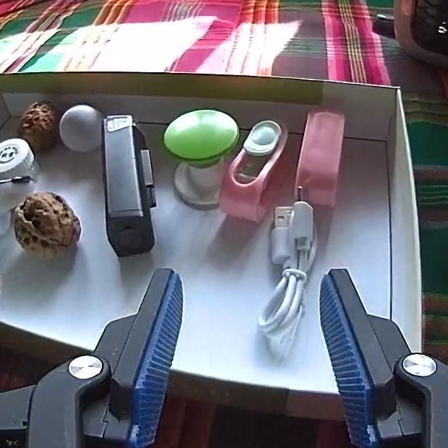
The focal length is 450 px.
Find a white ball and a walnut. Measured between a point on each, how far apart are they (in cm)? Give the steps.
White ball: pixel (79, 130), depth ≈ 22.4 cm
Walnut: pixel (39, 123), depth ≈ 22.5 cm
Difference across the image ≈ 2.5 cm
Depth difference = 22.5 - 22.4 = 0.1 cm
Straight-line distance = √(difference across the image² + depth difference²) = √(2.5² + 0.1²) = 2.5 cm
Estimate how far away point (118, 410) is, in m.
0.072
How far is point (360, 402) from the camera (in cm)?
7.5
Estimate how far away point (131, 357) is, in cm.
8.2
